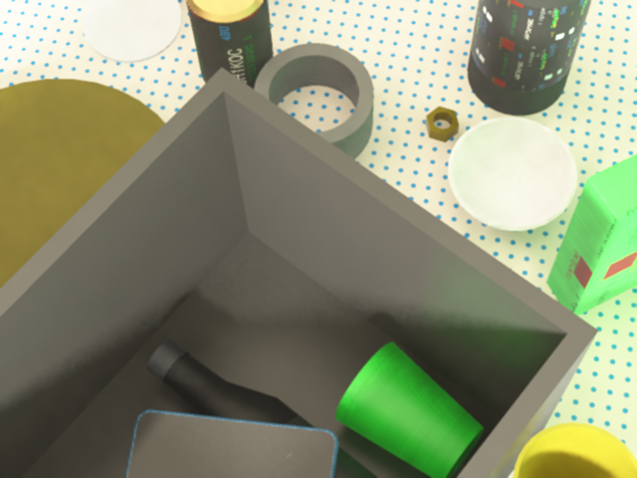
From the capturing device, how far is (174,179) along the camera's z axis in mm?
787

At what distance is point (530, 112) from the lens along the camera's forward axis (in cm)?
100.3

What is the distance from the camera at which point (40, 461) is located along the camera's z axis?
884 millimetres

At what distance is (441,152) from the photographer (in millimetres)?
994

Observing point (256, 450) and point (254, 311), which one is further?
point (254, 311)

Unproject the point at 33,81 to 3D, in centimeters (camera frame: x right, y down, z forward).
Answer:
(-25.1, -13.9, 101.5)

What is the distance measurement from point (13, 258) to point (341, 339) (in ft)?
0.92

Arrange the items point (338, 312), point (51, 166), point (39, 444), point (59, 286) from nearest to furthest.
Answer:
point (59, 286), point (39, 444), point (338, 312), point (51, 166)

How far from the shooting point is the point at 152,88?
1.03m

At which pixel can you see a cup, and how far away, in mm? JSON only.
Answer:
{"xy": [408, 414], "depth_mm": 825}

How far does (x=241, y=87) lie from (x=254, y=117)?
0.87 inches

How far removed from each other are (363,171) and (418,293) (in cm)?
11.3

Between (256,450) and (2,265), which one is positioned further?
(2,265)

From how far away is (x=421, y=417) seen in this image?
824 millimetres

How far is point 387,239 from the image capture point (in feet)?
2.52

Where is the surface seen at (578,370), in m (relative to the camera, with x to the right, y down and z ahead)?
(0.205, 0.104, 0.908)

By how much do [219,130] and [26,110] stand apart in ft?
0.93

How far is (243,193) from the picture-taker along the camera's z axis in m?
0.90
